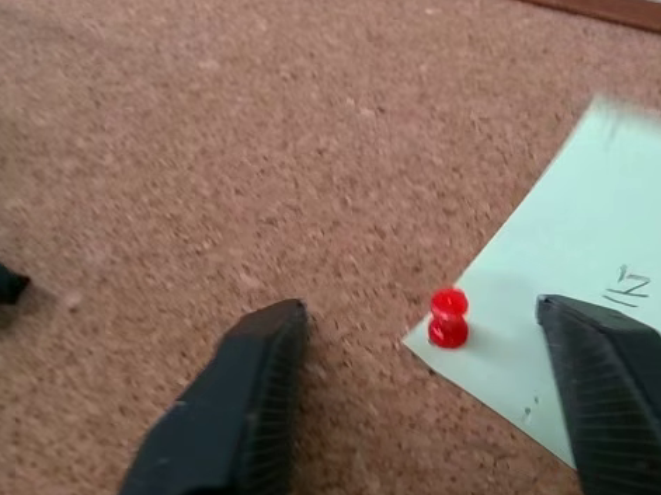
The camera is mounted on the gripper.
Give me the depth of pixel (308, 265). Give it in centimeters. 11.6
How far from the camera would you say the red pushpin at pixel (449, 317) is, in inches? 3.7
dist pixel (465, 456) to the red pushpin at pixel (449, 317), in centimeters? 2.3
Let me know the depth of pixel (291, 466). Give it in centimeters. 9.1
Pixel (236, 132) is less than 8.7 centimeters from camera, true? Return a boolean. False
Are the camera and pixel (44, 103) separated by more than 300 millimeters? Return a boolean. False
